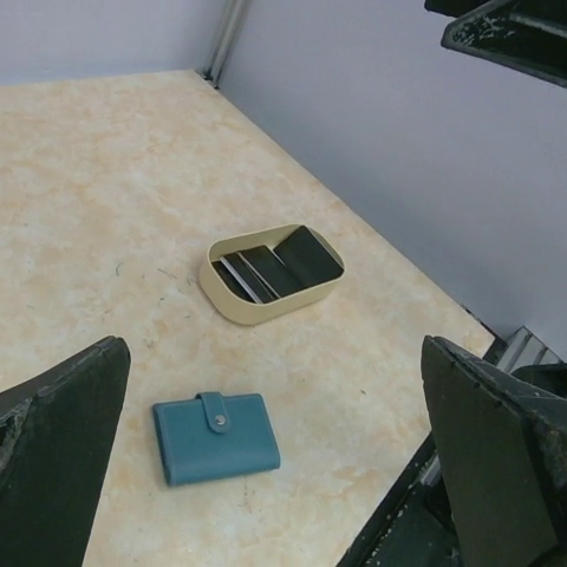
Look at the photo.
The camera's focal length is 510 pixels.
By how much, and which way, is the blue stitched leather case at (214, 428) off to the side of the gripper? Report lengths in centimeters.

Left: 5.2 centimetres

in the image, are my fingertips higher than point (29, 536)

Yes

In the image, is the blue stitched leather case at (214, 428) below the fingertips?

Yes

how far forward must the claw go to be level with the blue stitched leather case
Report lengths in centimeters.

11.3 centimetres

